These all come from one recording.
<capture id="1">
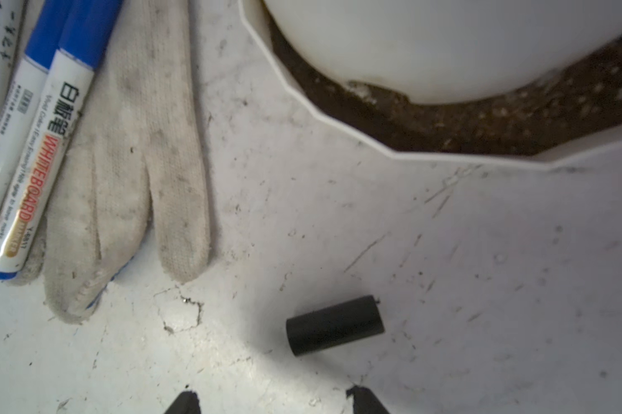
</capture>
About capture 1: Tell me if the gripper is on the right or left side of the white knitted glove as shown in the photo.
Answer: right
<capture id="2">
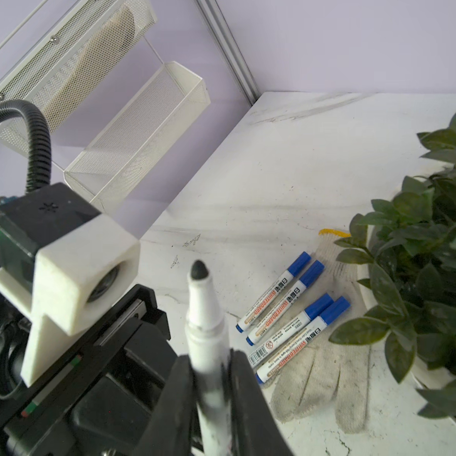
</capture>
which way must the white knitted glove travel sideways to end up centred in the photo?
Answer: left
